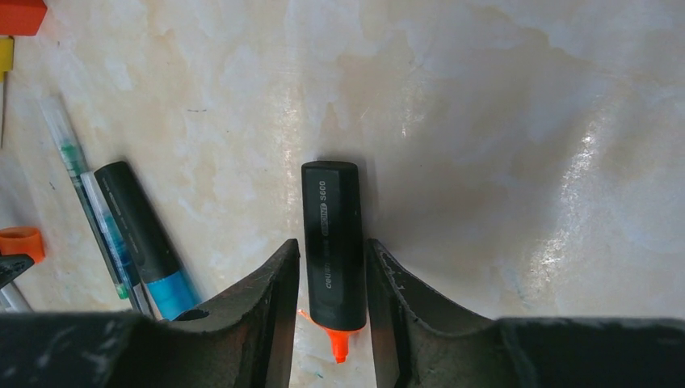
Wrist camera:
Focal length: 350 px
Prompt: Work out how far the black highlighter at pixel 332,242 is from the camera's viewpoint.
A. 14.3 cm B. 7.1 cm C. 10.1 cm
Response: A. 14.3 cm

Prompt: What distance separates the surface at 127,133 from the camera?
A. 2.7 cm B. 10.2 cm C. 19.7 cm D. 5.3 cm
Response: C. 19.7 cm

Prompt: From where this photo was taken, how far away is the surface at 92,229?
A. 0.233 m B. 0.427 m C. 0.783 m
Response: A. 0.233 m

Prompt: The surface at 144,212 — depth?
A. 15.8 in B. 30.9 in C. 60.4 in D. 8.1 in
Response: D. 8.1 in

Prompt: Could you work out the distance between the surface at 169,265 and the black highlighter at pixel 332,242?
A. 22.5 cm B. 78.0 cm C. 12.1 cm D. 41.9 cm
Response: C. 12.1 cm

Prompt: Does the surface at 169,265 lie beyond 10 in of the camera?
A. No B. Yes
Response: A. No

